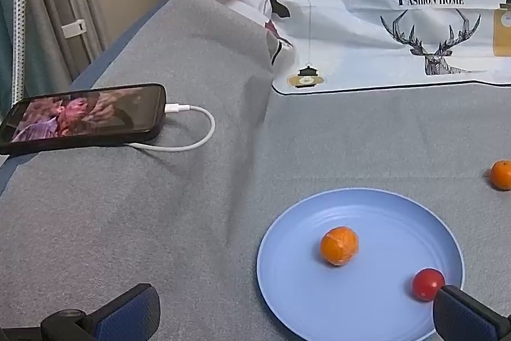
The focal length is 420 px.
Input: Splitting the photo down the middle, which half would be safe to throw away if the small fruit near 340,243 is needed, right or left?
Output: left
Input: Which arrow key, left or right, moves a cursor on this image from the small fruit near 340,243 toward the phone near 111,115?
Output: left
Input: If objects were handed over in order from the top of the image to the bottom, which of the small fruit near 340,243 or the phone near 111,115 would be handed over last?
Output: the small fruit
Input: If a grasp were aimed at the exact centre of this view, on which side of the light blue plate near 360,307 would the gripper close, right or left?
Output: left
